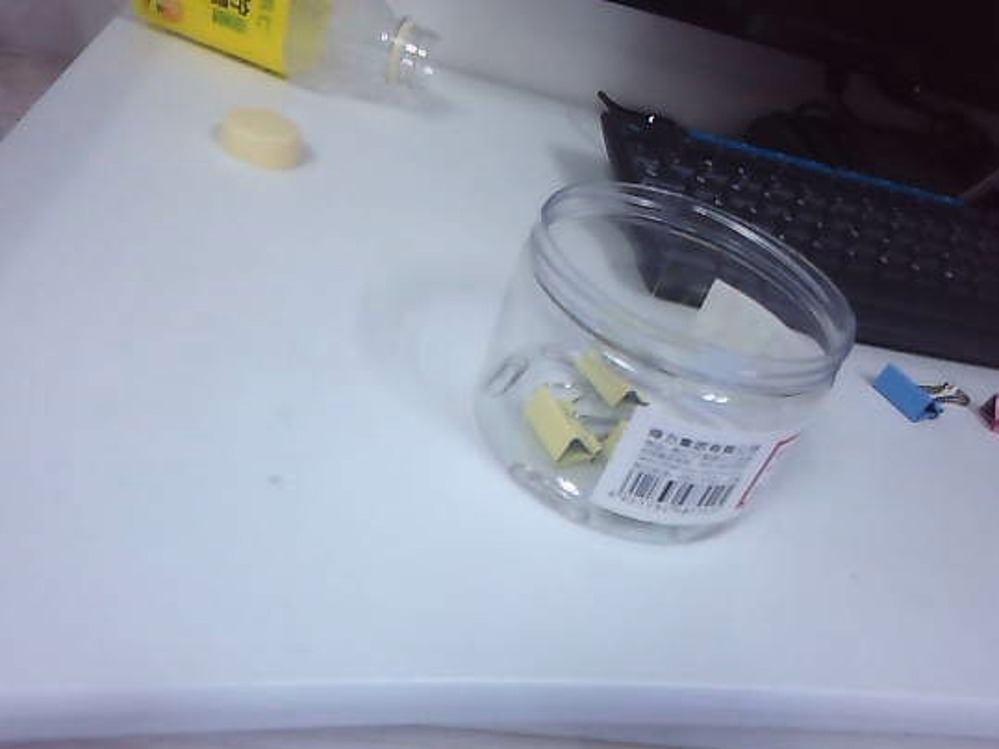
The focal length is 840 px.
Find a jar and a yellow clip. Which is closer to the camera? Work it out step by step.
Jar: at (670, 343), depth ≈ 21.4 cm
Yellow clip: at (568, 440), depth ≈ 24.0 cm
Comparison: 21.4 < 24.0
Answer: jar
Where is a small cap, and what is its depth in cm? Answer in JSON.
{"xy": [262, 138], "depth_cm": 36.0}
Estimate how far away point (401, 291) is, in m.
0.318
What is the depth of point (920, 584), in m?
0.274
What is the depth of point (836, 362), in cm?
23.1
